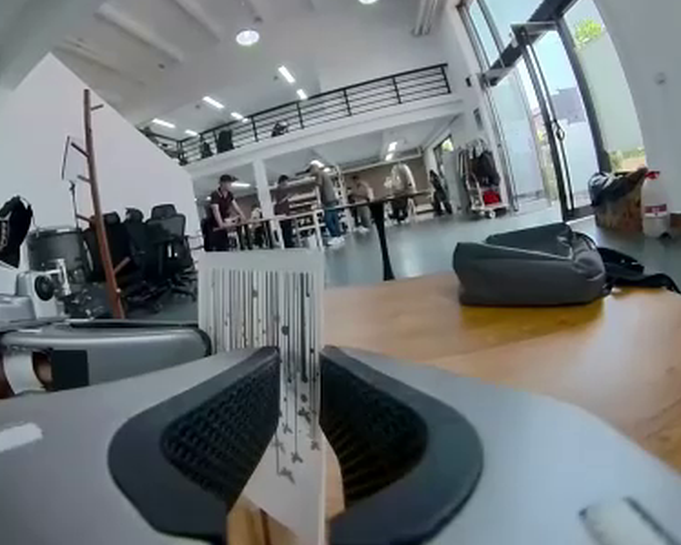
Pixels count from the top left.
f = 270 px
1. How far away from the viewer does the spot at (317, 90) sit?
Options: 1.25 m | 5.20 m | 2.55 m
5.20 m
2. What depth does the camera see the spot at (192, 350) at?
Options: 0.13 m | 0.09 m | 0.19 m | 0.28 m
0.13 m
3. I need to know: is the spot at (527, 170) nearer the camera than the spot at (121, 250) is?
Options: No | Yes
No
